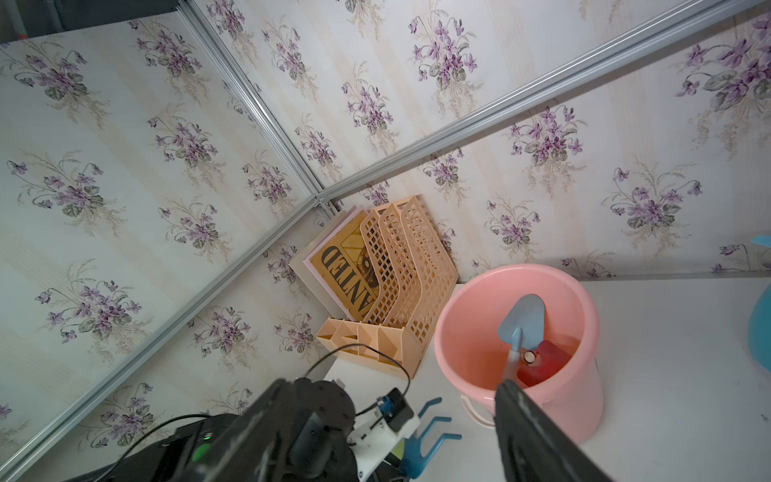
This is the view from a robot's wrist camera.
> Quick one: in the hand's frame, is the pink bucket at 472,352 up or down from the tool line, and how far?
Move the gripper 0.284m down.
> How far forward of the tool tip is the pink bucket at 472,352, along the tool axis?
0.276m in the pointing direction.
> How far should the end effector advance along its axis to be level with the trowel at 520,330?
I'd say 0.274m.
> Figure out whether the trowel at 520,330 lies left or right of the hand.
The trowel at 520,330? right.
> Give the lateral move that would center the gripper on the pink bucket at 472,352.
My estimate is 0.142m to the right.
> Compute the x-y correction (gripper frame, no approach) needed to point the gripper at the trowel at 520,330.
It's 0.214m to the right and 0.234m down.
